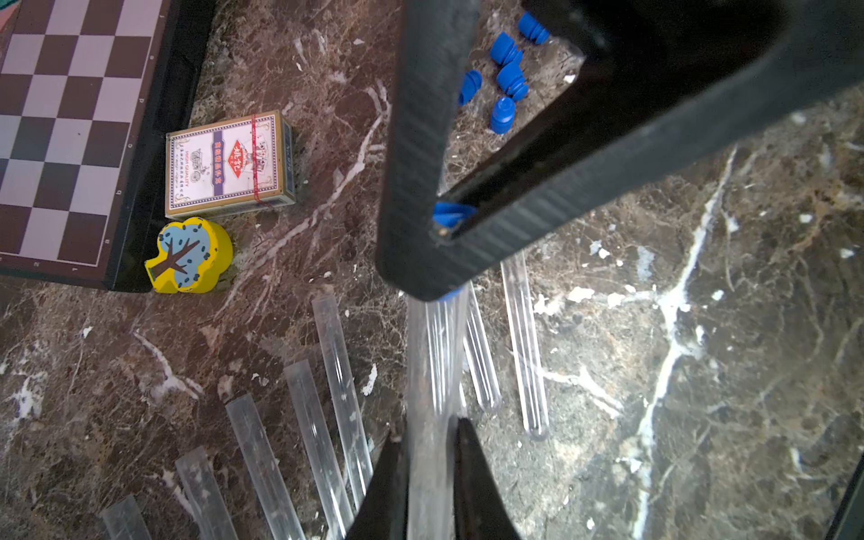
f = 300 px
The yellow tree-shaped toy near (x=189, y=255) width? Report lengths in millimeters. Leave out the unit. 51
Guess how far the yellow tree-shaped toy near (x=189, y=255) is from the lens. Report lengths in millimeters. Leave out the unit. 209
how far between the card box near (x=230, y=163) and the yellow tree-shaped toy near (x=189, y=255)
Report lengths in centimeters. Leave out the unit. 6.6
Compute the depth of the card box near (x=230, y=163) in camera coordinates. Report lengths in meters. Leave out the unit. 0.211
